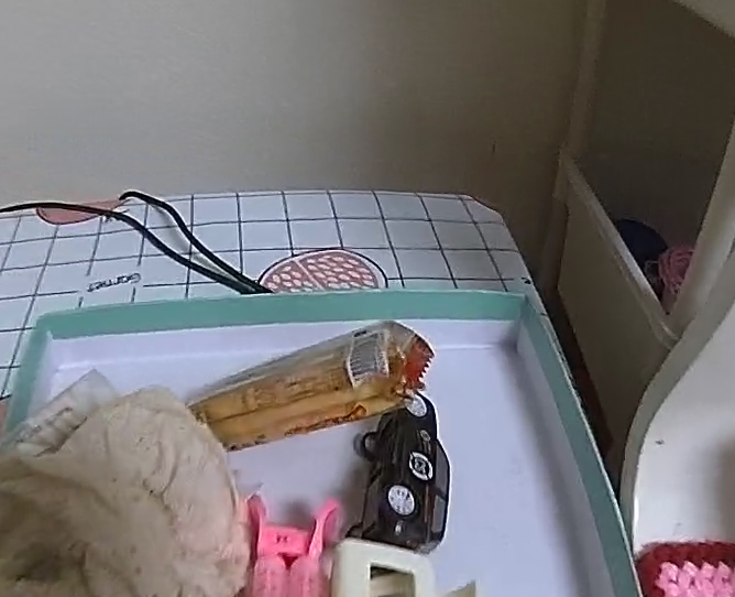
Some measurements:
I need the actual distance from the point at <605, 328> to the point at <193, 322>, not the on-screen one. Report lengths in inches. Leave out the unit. 10.7
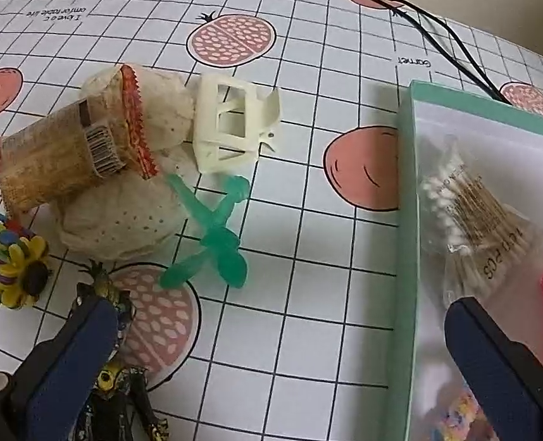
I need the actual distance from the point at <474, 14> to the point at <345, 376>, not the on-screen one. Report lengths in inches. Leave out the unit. 15.9
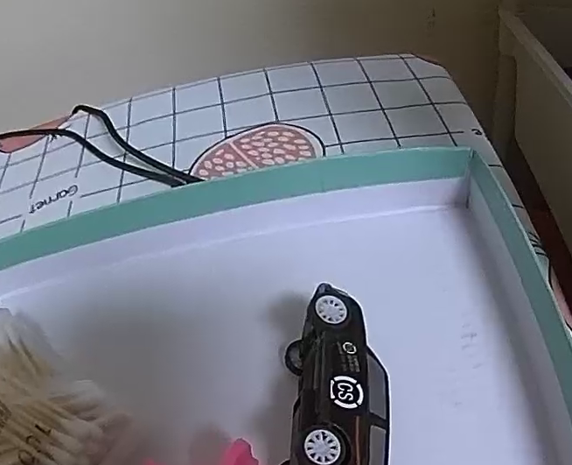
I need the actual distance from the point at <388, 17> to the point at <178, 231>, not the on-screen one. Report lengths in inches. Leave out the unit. 9.8
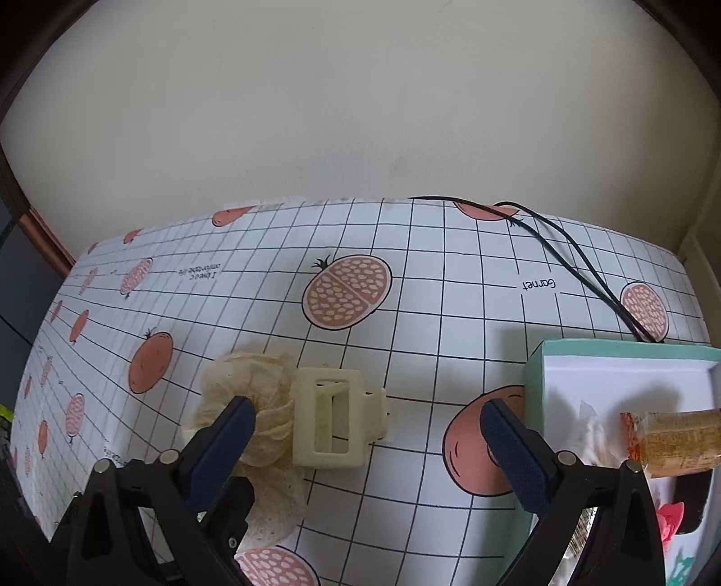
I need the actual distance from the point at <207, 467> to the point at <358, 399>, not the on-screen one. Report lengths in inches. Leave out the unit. 3.1
